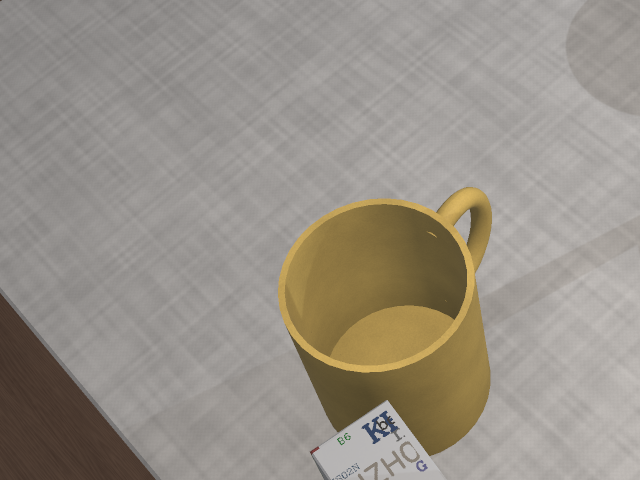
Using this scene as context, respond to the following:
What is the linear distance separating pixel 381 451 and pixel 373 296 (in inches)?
5.24

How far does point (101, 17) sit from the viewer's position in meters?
0.763

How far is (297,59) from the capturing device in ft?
2.347

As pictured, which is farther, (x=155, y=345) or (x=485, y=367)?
(x=155, y=345)

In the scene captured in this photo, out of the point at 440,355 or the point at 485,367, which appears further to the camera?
the point at 485,367

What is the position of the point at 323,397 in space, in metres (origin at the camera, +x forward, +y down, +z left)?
(0.550, 0.071, -0.002)

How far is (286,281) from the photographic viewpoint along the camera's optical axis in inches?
20.66

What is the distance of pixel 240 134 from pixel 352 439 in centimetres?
25.8

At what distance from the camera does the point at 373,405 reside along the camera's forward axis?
1.713 ft

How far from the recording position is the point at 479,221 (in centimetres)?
57.4

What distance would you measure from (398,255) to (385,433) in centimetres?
11.2

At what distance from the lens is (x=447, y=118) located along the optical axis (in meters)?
0.673

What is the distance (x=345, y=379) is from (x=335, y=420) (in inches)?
2.67

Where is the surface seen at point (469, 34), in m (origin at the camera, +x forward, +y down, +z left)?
(0.701, -0.118, -0.086)

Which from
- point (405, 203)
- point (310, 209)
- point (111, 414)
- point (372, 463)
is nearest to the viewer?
point (372, 463)

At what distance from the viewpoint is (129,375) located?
62.7 centimetres

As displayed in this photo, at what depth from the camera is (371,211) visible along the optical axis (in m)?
0.540
